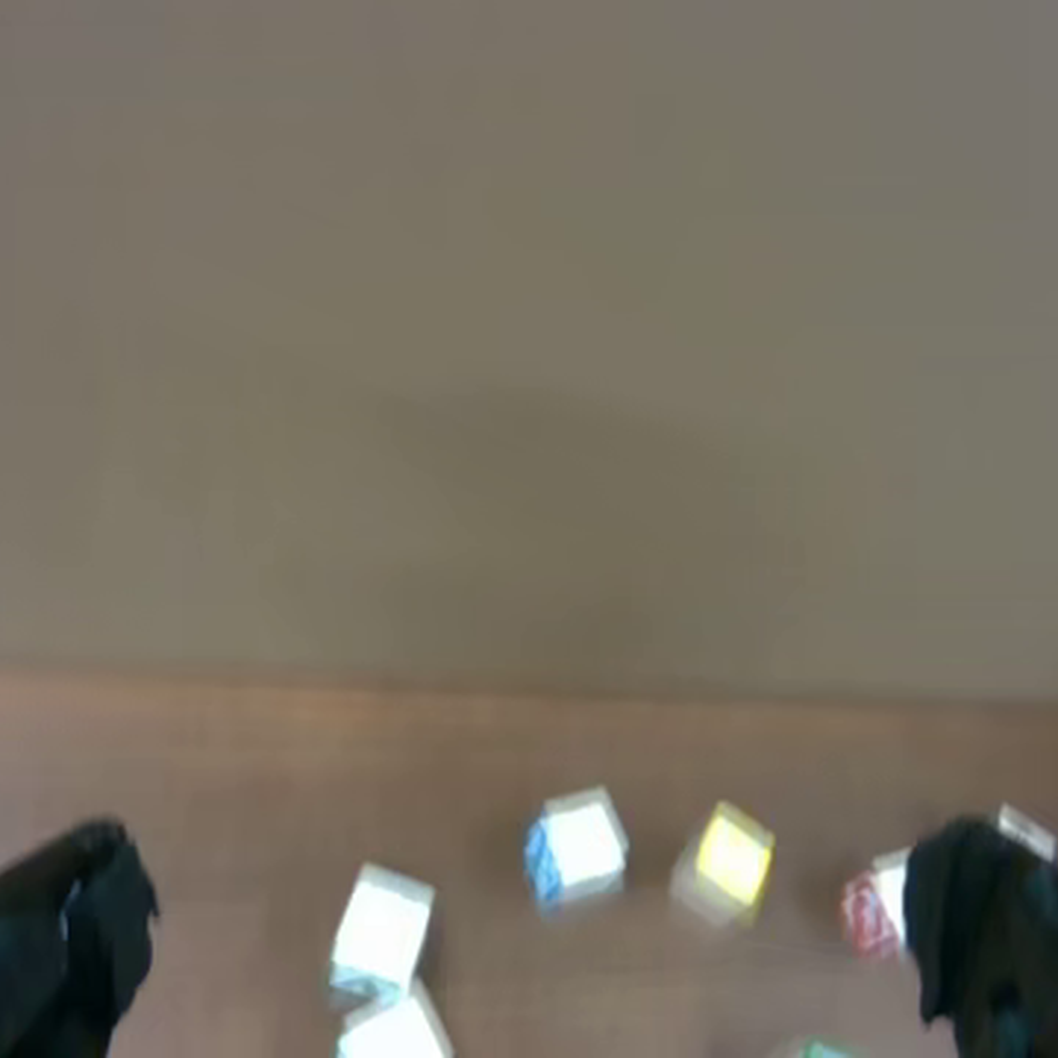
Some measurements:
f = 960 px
Q: Please work out how wide the cube at (x=577, y=836) is. Tell me briefly.
A: I'd estimate 4.2 centimeters.
